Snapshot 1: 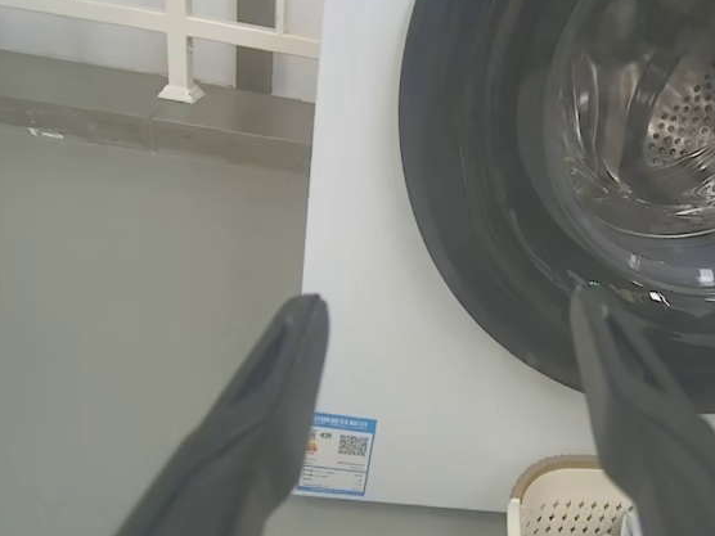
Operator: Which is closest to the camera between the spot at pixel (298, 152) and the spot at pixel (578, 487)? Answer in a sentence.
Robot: Of the spot at pixel (578, 487) and the spot at pixel (298, 152), the one nearer the lens is the spot at pixel (578, 487).
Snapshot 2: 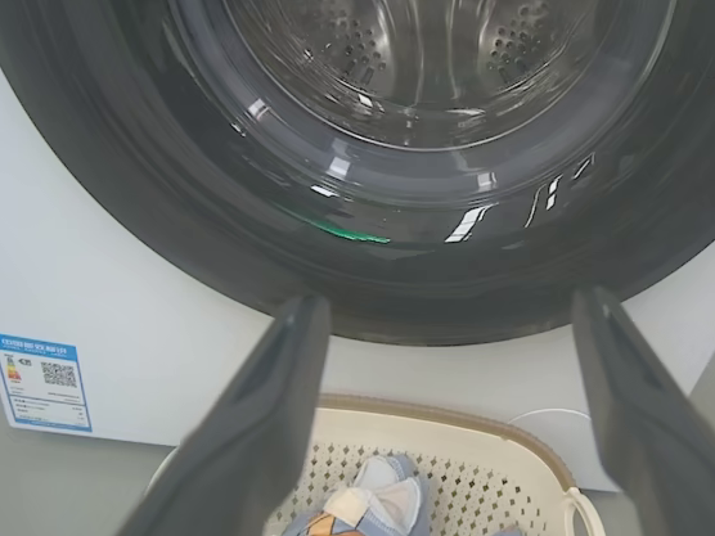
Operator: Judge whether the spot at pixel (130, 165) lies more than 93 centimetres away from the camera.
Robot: nope
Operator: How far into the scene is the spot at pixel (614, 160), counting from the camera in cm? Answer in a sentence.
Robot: From where the picture was taken, the spot at pixel (614, 160) is about 39 centimetres away.
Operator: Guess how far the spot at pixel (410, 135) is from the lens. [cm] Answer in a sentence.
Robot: In camera coordinates, the spot at pixel (410, 135) has a depth of 46 centimetres.
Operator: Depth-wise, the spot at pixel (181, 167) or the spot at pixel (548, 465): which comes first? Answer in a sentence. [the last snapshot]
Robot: From the camera's viewpoint, the closer of the spot at pixel (181, 167) and the spot at pixel (548, 465) is the spot at pixel (181, 167).
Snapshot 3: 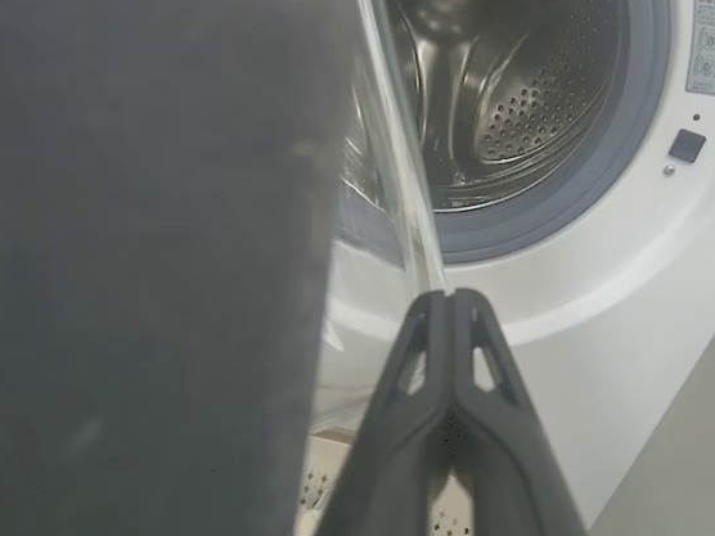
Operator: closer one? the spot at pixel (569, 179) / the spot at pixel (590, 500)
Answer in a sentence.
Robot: When the spot at pixel (569, 179) and the spot at pixel (590, 500) are compared by distance to the camera, the closer is the spot at pixel (569, 179).
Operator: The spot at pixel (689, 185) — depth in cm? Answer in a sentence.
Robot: The spot at pixel (689, 185) lies at roughly 45 centimetres from the camera.
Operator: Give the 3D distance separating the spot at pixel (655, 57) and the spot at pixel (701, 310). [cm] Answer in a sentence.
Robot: The distance of the spot at pixel (655, 57) from the spot at pixel (701, 310) is about 21 centimetres.
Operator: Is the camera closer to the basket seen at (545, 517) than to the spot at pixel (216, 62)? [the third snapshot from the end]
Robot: yep
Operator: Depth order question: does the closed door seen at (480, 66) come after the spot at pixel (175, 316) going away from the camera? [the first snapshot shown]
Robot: nope
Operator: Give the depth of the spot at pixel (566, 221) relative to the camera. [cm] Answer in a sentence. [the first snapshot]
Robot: By my estimate, the spot at pixel (566, 221) is 47 centimetres from the camera.
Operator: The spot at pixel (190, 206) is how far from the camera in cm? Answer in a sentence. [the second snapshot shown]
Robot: By my estimate, the spot at pixel (190, 206) is 43 centimetres from the camera.
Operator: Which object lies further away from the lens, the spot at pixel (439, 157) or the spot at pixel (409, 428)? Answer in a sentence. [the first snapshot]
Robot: As for the spot at pixel (439, 157) and the spot at pixel (409, 428), the farther away is the spot at pixel (409, 428).
